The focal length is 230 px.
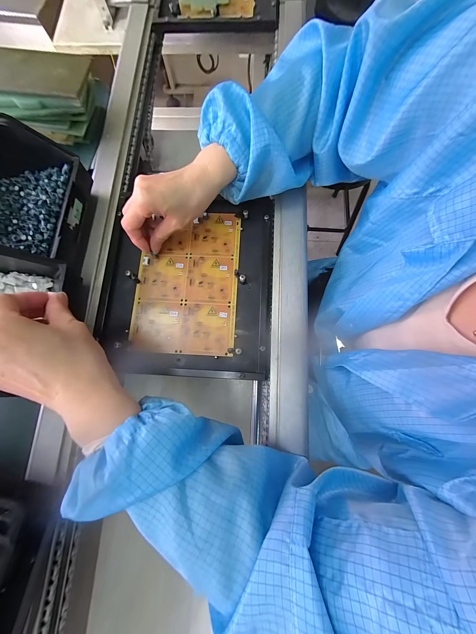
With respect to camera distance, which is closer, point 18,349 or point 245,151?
point 18,349

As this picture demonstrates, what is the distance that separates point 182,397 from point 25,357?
0.844 ft

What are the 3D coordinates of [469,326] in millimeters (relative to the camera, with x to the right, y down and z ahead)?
(180, 7, 178)

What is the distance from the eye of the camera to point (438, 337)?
0.654ft

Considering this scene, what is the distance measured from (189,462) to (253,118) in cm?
33.2

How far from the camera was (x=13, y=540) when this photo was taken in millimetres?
185

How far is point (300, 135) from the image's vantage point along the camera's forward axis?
27.2cm

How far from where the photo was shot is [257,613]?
146mm

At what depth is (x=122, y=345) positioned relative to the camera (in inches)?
11.98

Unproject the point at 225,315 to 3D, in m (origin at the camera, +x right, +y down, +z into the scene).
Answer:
(-0.017, -0.002, 0.315)

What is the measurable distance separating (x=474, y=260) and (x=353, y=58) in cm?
22.4

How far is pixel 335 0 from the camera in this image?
0.861 metres

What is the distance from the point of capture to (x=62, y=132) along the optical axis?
1.172 ft

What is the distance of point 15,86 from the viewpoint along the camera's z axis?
317 mm

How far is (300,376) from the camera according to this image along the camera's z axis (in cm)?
29.1

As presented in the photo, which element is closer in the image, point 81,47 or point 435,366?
point 435,366

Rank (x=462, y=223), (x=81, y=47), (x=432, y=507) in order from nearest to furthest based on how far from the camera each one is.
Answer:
(x=432, y=507) → (x=462, y=223) → (x=81, y=47)

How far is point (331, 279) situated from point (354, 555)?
1.006ft

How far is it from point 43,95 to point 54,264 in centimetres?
25.6

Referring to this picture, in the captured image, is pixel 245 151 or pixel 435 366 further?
pixel 245 151

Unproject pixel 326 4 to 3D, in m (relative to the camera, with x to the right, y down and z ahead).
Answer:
(0.328, -1.163, 0.851)

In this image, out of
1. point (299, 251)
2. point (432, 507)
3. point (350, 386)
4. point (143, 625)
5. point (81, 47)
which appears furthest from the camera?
point (81, 47)

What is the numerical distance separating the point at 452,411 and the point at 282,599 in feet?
0.540
